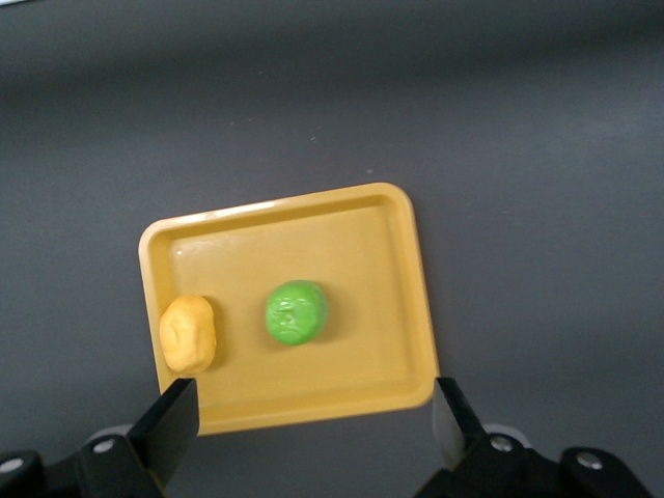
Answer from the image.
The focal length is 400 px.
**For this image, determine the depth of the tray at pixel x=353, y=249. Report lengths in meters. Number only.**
0.484

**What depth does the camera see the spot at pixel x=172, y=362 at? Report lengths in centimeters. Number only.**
43.8

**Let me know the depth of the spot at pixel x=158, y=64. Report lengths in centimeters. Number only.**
50.1

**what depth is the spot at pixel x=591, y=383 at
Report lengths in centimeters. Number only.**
47.3

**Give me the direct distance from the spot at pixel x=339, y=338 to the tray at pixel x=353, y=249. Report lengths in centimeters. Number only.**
10.9

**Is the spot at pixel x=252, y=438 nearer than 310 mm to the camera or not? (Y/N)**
N

